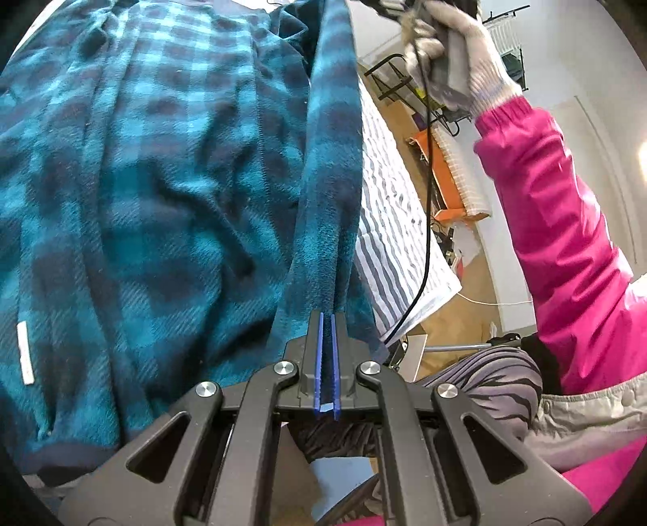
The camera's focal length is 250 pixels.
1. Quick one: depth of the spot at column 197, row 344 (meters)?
about 0.131m
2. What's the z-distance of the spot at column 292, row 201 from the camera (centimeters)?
about 21.8cm
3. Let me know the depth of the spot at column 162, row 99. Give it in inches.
about 5.8in
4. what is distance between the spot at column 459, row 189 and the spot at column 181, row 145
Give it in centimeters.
about 188.1cm
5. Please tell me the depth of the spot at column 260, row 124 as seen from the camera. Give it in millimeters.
about 212mm
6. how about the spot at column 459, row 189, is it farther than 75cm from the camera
yes
